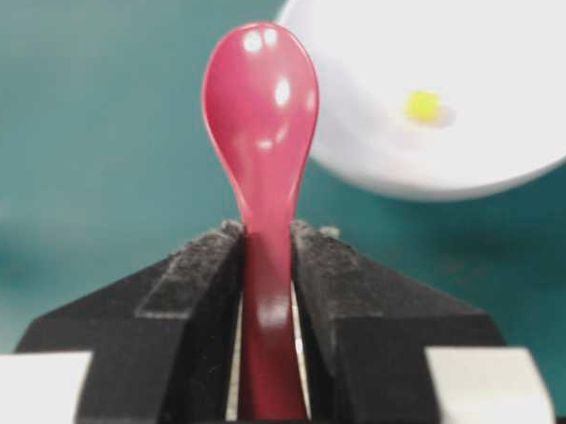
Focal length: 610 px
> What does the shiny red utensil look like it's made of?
Glossy plastic
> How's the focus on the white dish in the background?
It's out of focus, with soft, blurry edges.
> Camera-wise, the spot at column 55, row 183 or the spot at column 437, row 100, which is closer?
spot at column 437, row 100
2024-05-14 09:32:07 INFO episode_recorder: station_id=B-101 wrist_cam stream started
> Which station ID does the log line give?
The station ID in the log is B-101.
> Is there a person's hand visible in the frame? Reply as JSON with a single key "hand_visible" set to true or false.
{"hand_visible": false}
